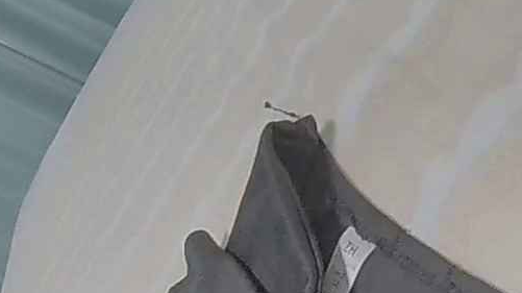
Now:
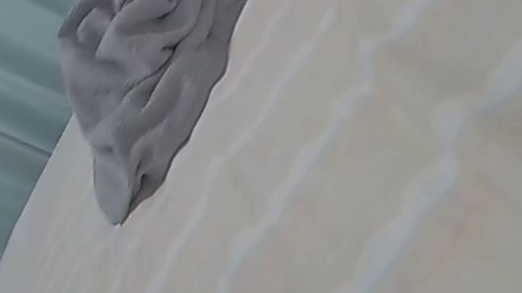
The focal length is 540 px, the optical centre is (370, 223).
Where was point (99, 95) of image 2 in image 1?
out of view
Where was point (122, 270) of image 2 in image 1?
out of view
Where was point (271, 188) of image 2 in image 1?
out of view
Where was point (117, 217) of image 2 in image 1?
out of view
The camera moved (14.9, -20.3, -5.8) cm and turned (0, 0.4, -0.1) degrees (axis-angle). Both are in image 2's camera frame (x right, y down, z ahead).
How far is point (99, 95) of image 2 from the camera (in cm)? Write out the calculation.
In image 1: out of view, so can't triangulate
Estimated depth: about 39.4 cm
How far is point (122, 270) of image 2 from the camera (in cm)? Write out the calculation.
In image 1: out of view, so can't triangulate
Estimated depth: about 39.9 cm
